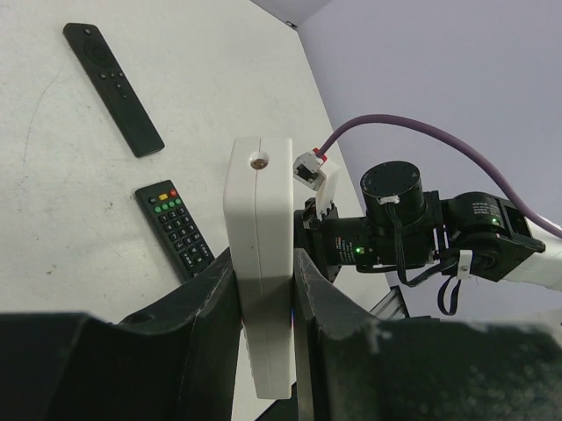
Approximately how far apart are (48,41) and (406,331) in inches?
16.81

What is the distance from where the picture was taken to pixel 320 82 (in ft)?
2.971

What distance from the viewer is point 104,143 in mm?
350

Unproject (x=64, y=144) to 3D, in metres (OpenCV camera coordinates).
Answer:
(-0.199, -0.065, 0.316)

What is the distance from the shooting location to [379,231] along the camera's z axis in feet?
1.155

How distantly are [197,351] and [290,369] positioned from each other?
0.339 ft

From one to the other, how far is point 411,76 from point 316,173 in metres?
0.549

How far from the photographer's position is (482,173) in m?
0.725

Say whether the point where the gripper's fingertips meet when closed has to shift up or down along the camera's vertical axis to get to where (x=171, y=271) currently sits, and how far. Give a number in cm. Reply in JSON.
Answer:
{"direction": "down", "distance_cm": 4.3}

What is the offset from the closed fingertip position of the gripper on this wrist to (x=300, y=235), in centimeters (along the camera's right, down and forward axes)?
(2.9, 0.7, 24.1)

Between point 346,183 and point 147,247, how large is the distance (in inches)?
22.15

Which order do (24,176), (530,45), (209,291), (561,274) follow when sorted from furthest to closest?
(530,45) > (561,274) > (24,176) > (209,291)

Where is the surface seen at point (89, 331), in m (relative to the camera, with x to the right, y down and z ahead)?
(-0.020, 0.012, 0.035)

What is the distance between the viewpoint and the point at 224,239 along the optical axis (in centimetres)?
44.1

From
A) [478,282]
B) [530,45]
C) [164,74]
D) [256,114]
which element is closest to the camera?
[164,74]

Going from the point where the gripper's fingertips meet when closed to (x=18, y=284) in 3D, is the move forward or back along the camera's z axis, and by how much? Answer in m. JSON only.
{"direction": "forward", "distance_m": 0.106}

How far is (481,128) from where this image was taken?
0.716 metres

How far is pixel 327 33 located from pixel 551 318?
779 mm

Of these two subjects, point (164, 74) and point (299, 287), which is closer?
point (299, 287)

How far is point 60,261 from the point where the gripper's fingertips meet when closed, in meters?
0.222

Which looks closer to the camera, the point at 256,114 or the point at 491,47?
the point at 256,114

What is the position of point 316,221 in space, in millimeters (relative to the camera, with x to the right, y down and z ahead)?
(41, 8, 382)

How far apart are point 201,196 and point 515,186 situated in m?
0.636

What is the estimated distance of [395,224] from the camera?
0.326m

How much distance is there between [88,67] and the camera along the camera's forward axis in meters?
0.353

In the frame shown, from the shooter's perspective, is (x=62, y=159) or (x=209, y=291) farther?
(x=62, y=159)

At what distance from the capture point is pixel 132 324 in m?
0.065
